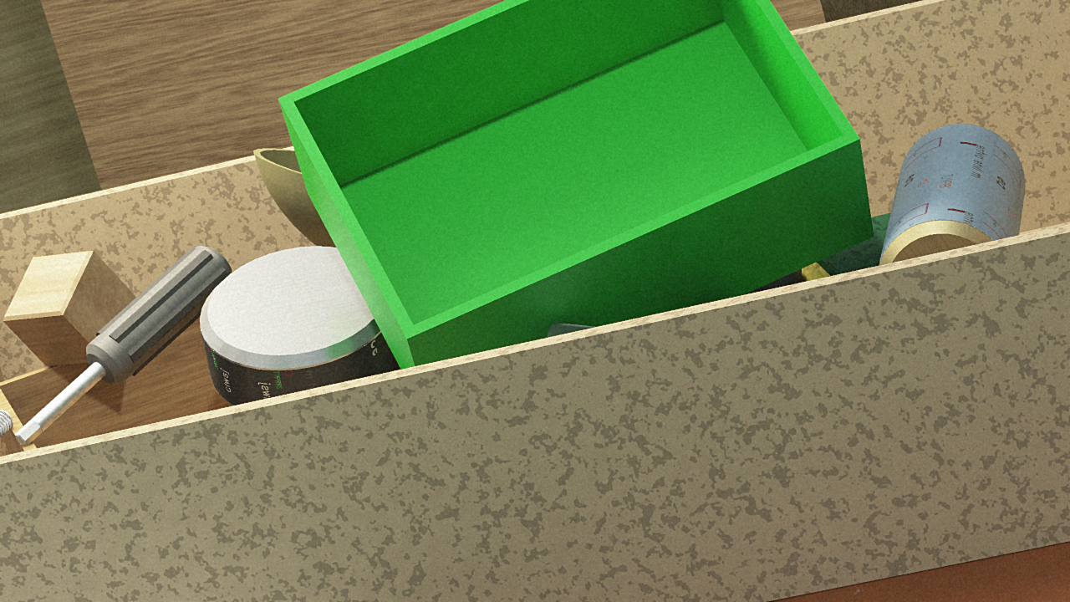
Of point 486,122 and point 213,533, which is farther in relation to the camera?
point 486,122

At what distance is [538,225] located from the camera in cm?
175.6

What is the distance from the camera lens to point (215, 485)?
5.398 feet

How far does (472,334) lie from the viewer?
65.68 inches

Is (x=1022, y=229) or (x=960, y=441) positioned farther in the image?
(x=1022, y=229)

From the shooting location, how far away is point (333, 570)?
1.650 metres

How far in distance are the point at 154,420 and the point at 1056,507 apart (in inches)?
20.81

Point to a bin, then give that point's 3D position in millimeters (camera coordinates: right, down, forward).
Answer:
(576, 168), at (17, -56, 1771)

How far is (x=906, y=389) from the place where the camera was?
1.588m

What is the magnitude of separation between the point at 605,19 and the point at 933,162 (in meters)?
0.156

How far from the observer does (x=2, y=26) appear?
489.7cm

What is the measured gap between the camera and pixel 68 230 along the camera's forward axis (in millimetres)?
2044

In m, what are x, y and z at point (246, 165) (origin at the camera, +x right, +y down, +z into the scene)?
(-0.138, -0.065, 2.018)

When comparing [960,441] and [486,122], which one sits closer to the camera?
[960,441]

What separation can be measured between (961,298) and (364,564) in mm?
259

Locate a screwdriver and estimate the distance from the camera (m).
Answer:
(140,330), 1.860 m

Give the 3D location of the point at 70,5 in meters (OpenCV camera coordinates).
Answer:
(-0.335, -0.213, 3.043)

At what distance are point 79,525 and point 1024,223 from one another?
526 mm

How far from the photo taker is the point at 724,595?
1627 millimetres
